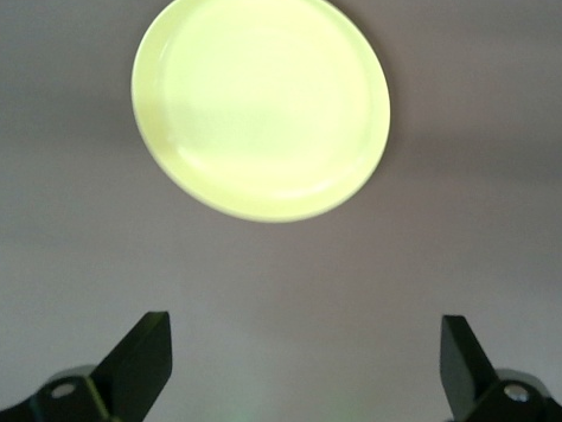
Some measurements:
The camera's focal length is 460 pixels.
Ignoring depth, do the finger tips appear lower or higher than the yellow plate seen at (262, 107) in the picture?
Lower
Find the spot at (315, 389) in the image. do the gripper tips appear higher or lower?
Higher
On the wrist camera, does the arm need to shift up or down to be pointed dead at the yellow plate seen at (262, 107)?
Up
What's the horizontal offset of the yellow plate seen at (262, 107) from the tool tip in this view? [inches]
Left by 1.8 inches
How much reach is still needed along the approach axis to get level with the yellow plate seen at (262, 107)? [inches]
About 7.3 inches
